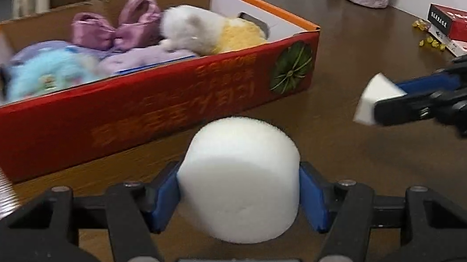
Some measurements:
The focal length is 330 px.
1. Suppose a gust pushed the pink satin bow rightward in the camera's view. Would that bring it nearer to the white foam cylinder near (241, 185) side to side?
yes
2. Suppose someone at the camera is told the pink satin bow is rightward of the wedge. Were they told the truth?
no
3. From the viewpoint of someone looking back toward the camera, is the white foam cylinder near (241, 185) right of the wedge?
yes
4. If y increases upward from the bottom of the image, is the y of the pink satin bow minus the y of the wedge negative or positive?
positive
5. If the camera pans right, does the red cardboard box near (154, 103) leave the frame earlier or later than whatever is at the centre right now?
earlier
